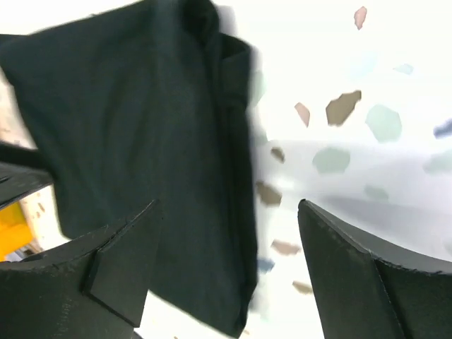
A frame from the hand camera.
Q: How much reach is still needed along the approach axis to get level with the black cloth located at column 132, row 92?
[a] 37 mm [b] 57 mm [c] 88 mm
A: [c] 88 mm
Q: Left or right of the claw is the black cloth?
[a] right [b] left
A: [b] left
